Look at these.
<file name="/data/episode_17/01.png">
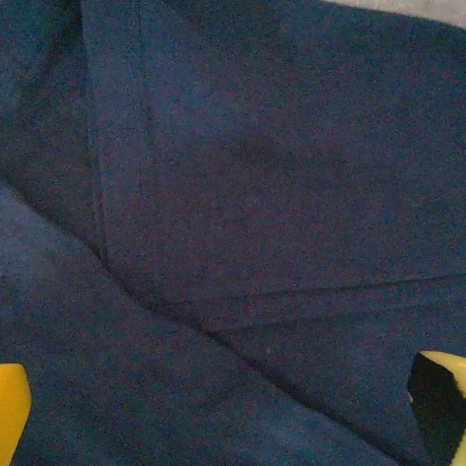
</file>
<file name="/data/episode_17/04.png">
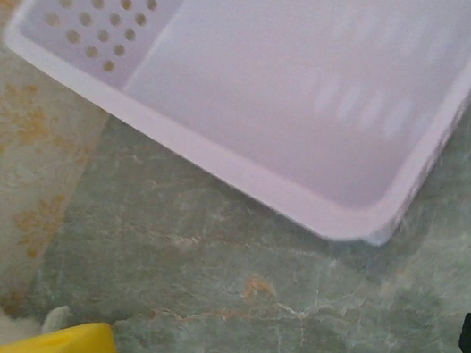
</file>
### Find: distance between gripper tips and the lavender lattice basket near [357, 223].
3.8 centimetres

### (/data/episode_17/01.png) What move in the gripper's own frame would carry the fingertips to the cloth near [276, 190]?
Right 2.6 centimetres, then up 1.2 centimetres, then forward 9.7 centimetres

